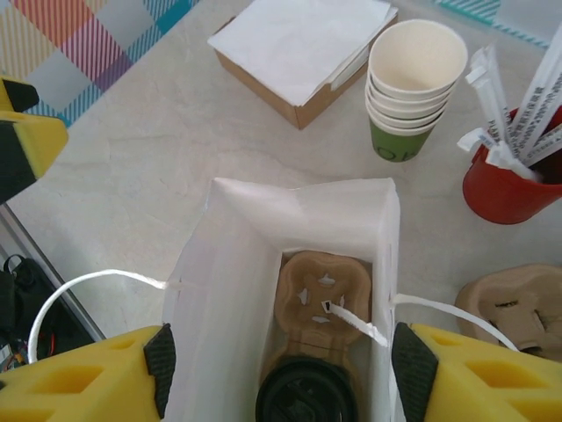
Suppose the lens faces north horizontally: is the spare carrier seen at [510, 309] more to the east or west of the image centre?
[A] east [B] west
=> A
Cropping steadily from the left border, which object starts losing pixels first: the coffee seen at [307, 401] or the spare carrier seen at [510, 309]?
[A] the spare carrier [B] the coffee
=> B
